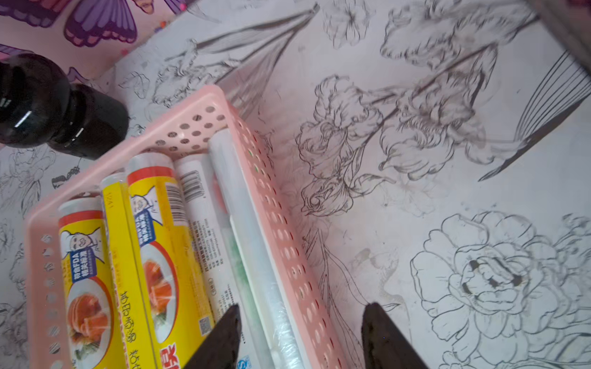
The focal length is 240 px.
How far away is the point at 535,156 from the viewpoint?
0.187m

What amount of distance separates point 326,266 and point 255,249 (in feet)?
0.234

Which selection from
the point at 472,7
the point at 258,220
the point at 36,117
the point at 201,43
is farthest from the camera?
the point at 201,43

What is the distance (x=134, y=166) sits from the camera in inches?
8.66

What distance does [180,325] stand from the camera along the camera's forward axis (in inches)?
7.09

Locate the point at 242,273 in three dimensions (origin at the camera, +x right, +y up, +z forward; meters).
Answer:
(-0.048, -0.075, 0.217)

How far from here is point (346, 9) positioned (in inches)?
10.56

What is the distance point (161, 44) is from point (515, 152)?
0.453 metres

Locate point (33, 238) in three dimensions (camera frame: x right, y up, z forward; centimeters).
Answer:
(-27.1, -5.2, 25.5)

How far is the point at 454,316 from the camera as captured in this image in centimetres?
18.8

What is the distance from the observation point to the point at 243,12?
32.0 centimetres

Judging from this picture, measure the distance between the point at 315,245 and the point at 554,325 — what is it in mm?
186

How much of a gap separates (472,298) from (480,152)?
11.3 centimetres

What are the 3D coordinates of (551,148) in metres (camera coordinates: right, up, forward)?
(0.206, 0.027, 0.184)

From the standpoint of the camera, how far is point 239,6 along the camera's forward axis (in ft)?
1.061

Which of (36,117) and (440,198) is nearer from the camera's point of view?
(440,198)

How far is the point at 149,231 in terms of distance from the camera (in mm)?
200

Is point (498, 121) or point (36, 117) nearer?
point (498, 121)

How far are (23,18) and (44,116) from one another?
0.199 m

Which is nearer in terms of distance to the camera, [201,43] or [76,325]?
[76,325]

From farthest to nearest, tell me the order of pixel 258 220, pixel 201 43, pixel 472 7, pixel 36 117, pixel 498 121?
1. pixel 201 43
2. pixel 36 117
3. pixel 472 7
4. pixel 498 121
5. pixel 258 220

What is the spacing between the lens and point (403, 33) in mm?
241
